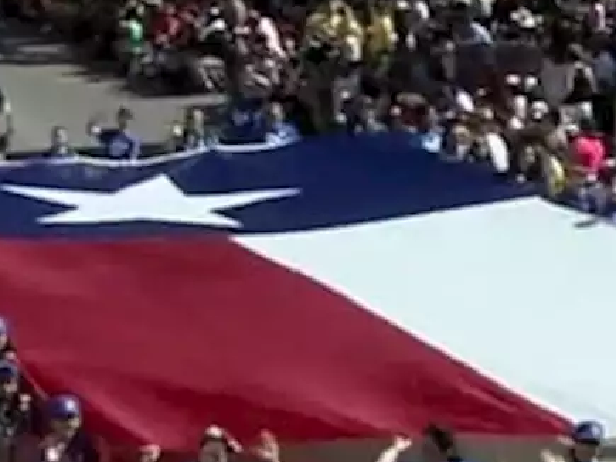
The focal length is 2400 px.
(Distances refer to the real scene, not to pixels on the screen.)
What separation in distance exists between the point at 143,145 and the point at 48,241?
333 inches

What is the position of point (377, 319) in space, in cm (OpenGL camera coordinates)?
(36, -46, -1235)

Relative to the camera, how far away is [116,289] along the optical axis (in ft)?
43.8

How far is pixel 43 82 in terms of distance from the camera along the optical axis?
3009 cm

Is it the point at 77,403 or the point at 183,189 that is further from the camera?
the point at 183,189

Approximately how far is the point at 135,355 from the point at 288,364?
2.73 feet

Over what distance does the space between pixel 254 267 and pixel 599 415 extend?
287 cm

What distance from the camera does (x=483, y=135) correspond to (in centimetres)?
1868

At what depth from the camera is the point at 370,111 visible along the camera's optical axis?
22255 millimetres

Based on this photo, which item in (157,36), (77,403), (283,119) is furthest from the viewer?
(157,36)

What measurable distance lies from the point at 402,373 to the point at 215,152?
5.79 m

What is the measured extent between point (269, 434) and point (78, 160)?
6.18 meters

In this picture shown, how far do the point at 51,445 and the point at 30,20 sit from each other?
24.1m

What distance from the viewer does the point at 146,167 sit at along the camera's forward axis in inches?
651

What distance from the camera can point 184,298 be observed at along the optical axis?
13017 millimetres

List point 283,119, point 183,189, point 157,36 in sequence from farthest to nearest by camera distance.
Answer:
point 157,36
point 283,119
point 183,189

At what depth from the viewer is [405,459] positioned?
1098 centimetres

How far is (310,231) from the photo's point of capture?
1433cm

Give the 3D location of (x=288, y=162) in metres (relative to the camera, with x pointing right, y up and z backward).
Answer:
(-0.14, 0.48, -16.62)

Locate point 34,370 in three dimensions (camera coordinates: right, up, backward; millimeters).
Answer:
(-1412, -721, -12358)

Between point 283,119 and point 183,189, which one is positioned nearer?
point 183,189

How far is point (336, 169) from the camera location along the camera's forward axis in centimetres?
1627

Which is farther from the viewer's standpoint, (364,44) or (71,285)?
(364,44)
